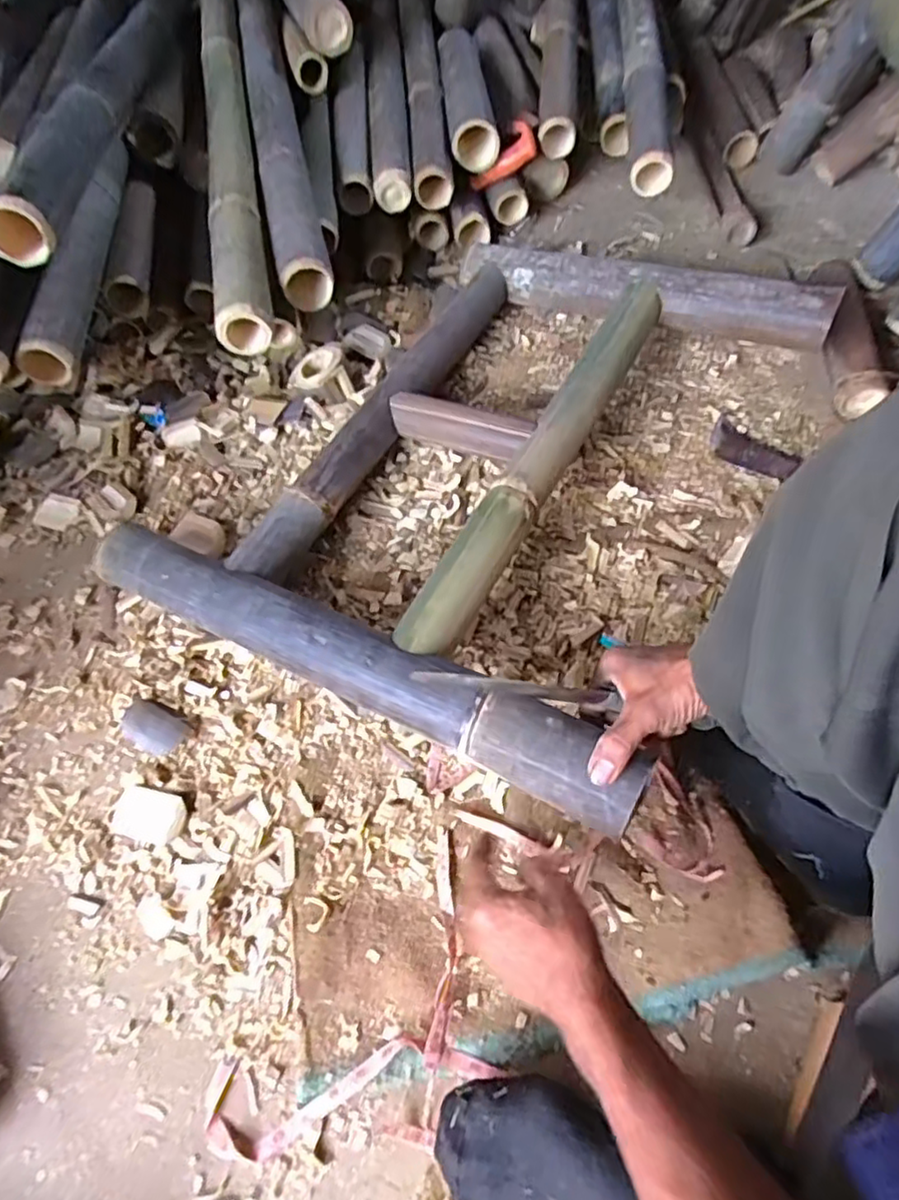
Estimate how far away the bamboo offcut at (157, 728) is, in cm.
67.4
